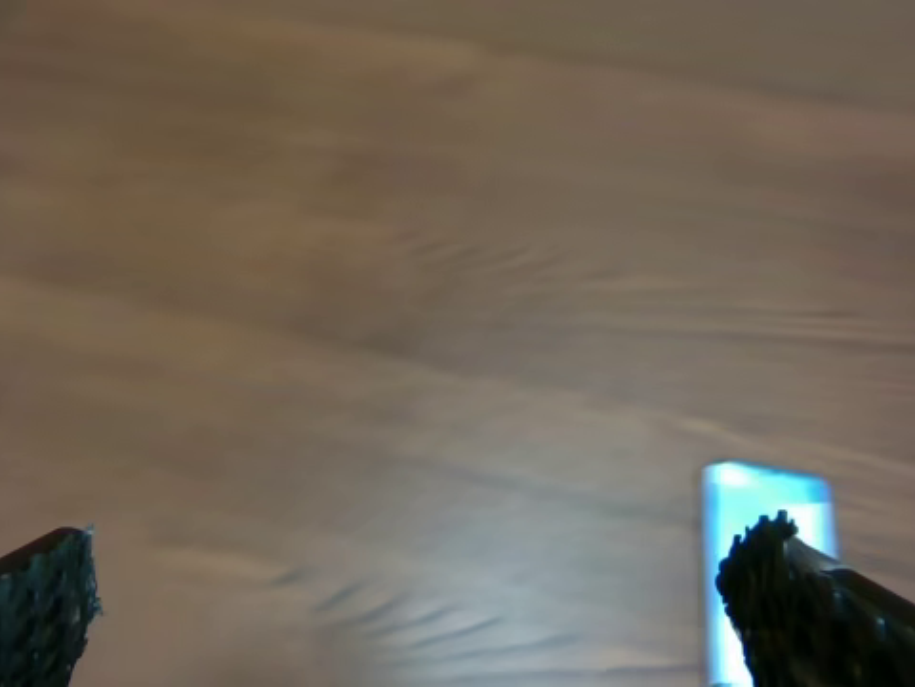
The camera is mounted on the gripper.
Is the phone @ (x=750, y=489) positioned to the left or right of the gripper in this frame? Easy: right.
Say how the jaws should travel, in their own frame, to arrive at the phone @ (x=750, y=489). Go 244 mm to the right, 202 mm down and 265 mm forward.
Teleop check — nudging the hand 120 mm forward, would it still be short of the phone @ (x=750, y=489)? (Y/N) Y.
